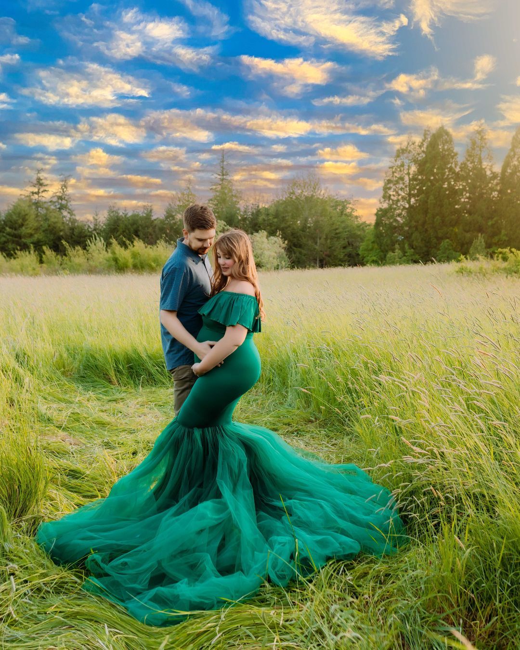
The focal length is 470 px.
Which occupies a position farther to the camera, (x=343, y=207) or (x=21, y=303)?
(x=343, y=207)

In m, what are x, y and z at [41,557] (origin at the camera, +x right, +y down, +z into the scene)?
(-1.16, 1.24, 2.49)

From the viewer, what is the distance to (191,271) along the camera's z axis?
10.1ft

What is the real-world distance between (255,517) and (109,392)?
3.84m

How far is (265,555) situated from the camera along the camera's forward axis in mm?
2340

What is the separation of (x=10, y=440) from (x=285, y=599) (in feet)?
6.46

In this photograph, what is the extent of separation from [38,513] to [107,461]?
0.86m

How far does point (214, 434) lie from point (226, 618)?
1049 mm

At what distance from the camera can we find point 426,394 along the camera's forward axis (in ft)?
9.34

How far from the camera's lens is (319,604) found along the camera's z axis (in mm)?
2086

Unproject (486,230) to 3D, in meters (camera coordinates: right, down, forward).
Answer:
(13.02, -5.41, 26.89)

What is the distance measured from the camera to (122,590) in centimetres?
224

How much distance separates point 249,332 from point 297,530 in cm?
114

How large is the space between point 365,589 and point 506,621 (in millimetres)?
594

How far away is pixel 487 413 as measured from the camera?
2.95 metres

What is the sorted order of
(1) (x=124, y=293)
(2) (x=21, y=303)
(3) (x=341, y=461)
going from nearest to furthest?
(3) (x=341, y=461)
(2) (x=21, y=303)
(1) (x=124, y=293)

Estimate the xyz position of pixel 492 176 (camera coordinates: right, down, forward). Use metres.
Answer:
(13.49, -8.58, 27.11)

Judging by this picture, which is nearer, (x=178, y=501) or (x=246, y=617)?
(x=246, y=617)

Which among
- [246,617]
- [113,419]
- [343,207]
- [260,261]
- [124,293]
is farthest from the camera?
[343,207]

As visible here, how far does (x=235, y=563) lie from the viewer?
7.73 feet

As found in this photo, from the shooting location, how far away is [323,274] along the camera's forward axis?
715 inches

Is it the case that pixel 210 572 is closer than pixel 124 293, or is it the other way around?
pixel 210 572

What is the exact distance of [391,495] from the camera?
2.38 meters
